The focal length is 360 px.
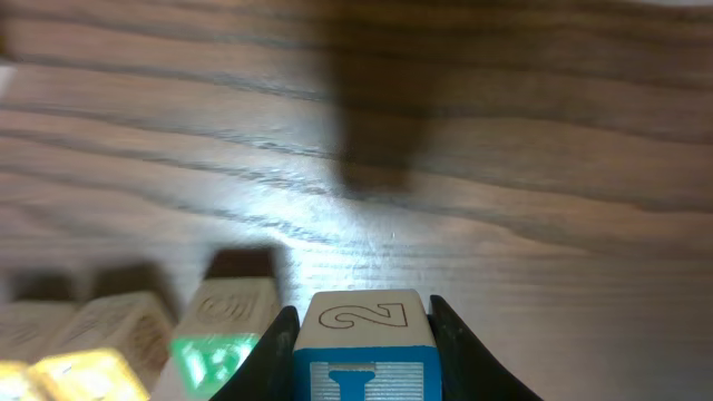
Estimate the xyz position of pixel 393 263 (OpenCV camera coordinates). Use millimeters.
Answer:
(16, 25, 143)

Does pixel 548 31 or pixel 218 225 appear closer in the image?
pixel 548 31

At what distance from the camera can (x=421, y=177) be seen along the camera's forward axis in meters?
0.13

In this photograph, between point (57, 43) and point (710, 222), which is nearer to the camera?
point (57, 43)

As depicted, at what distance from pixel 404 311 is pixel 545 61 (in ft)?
0.28

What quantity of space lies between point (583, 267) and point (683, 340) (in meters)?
0.07

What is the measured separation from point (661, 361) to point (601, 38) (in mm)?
157

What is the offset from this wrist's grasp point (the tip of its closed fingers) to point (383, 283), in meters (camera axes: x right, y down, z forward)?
(0.013, 0.000, 0.053)

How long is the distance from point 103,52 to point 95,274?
88mm

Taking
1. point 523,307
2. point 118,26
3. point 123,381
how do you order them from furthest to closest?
point 523,307 → point 123,381 → point 118,26

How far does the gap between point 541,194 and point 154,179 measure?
0.455 feet

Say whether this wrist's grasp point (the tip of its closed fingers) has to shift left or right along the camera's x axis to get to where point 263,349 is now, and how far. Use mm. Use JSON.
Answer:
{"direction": "left", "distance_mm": 17}

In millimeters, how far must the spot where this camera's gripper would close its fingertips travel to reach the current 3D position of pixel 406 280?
57

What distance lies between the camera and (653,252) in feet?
0.47

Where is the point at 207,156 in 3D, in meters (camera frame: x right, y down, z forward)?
(-0.049, -0.015, 0.123)

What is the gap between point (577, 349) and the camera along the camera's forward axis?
0.544ft

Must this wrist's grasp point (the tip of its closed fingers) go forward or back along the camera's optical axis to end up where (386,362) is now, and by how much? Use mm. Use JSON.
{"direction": "back", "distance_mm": 25}

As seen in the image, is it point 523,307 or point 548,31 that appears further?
point 523,307

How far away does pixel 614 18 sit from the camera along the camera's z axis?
0.10 metres

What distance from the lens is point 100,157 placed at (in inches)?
4.84

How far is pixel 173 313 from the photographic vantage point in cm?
15.5

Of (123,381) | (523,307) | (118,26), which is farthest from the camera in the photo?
(523,307)

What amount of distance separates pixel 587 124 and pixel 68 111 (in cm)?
17.0

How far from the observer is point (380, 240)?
13.8 cm

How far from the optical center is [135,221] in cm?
13.4

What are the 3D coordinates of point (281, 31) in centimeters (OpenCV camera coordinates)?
(-2.1, -4.9, 10.6)

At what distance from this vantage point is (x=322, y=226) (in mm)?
136
